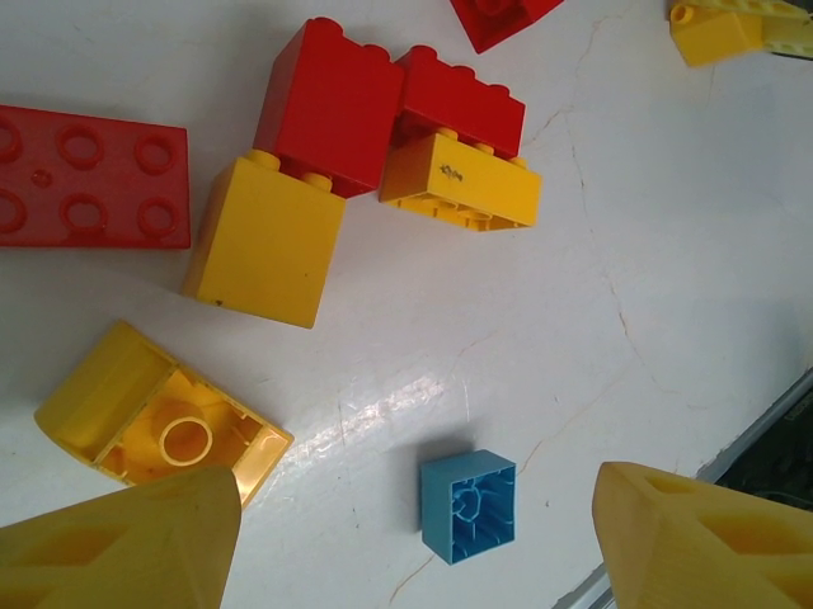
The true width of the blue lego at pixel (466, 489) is 36 millimetres.
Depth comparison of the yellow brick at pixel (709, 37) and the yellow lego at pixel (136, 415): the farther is the yellow brick.
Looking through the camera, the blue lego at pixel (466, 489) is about 194 millimetres away.
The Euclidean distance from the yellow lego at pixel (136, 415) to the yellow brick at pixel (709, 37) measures 314 millimetres.
